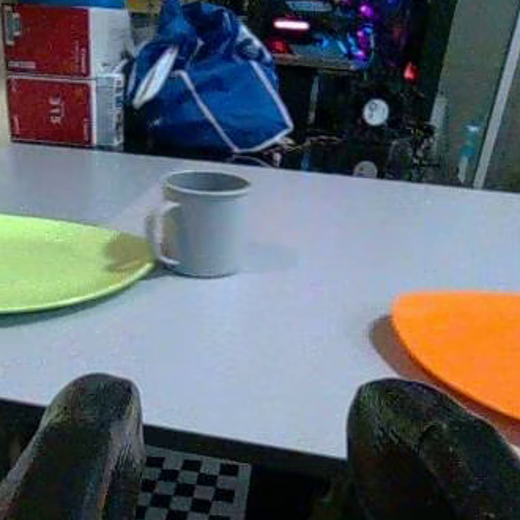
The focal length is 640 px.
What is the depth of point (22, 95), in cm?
100.2
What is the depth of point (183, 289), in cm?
52.1
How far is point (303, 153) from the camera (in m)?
1.106
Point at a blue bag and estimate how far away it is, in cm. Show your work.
Position in the image: (205, 87)
Edges: (126, 72), (277, 84)
Size in the image = sqrt((277 - 126)^2 + (84 - 72)^2) = 151 px
Real size ≈ 24.2 cm
Depth = focal length * real size / size in the image = 640 * 24.2 / 151 = 102.6 cm
